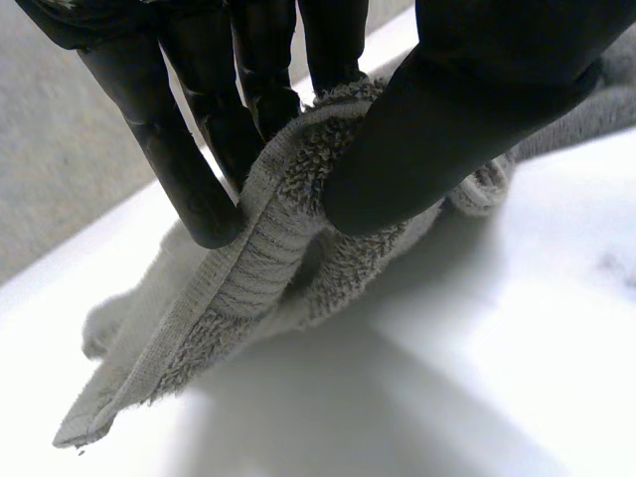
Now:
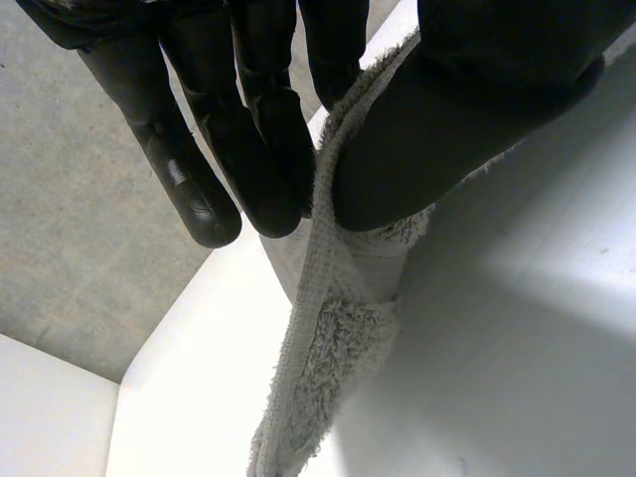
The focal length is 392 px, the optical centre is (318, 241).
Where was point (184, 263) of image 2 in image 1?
[25, 248]
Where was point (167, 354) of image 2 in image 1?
out of view
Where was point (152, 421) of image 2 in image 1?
out of view
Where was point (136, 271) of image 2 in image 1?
out of view
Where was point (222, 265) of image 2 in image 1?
[65, 262]
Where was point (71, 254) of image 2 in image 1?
out of view
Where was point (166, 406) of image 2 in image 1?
out of view
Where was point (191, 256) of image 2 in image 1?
[36, 243]
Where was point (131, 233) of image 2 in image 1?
out of view
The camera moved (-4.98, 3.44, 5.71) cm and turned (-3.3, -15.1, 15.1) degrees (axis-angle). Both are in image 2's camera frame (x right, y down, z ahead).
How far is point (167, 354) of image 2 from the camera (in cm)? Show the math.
Same point in image 1: out of view, so can't triangulate
Depth by eye: about 53.1 cm
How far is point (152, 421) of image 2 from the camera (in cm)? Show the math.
Same point in image 1: out of view, so can't triangulate
Depth by eye: about 43.7 cm
